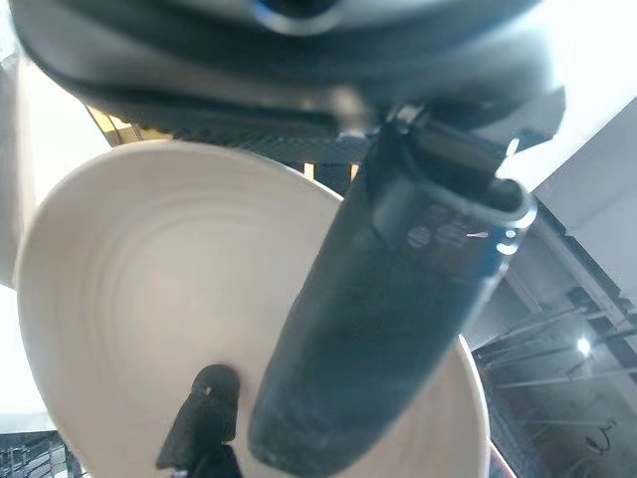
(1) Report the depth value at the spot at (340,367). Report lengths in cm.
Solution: About 6.1 centimetres from the camera.
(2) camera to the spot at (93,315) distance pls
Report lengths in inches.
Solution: About 4.9 inches.
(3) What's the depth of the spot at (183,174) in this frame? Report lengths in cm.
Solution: The spot at (183,174) sits about 8.6 centimetres away.
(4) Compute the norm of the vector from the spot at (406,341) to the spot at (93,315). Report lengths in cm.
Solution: Around 13.1 centimetres, point to point.
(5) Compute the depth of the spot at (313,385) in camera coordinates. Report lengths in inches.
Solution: It's about 2.5 inches away.
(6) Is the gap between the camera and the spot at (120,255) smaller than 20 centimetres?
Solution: Yes.
